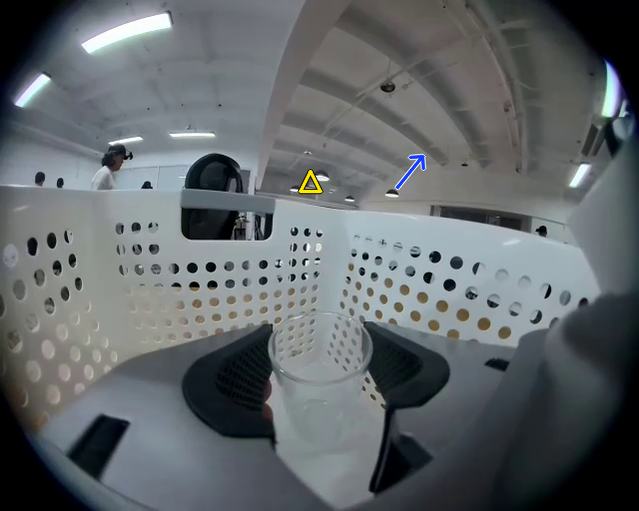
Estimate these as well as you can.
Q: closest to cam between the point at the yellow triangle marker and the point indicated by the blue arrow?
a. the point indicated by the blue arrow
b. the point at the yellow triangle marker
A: a
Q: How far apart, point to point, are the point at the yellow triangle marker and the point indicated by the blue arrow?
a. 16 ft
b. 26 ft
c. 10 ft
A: a
